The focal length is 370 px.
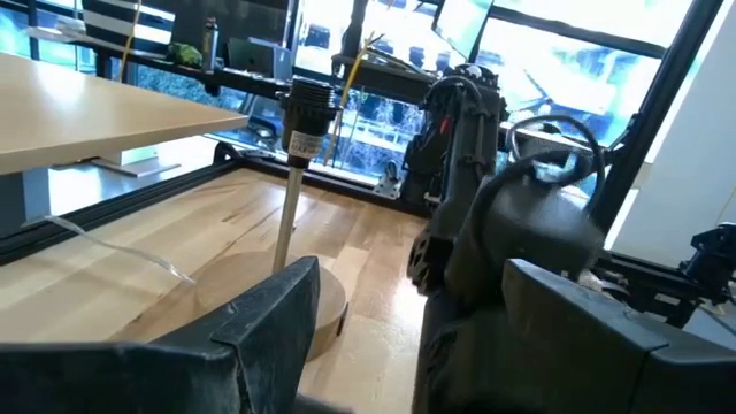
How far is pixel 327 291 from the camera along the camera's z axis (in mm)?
378

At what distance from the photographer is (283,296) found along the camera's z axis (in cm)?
7.9

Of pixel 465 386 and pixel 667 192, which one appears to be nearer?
pixel 465 386

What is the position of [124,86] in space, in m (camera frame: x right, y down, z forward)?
(-0.662, -0.331, 0.991)

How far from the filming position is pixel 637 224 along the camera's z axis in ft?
8.162

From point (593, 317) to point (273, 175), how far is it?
0.768m

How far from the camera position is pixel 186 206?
550 millimetres

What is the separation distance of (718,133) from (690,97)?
0.271 metres

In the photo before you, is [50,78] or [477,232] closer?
[477,232]

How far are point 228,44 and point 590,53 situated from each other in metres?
2.873

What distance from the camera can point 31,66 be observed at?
93.9 centimetres

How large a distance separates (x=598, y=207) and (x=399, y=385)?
0.578m

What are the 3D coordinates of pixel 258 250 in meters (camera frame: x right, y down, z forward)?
(-0.147, 0.052, 0.483)

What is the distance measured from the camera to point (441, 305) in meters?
0.220

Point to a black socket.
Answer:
[308,101]

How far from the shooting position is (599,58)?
10.202ft

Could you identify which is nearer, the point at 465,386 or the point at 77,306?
the point at 465,386

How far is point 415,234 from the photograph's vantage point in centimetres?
67.3
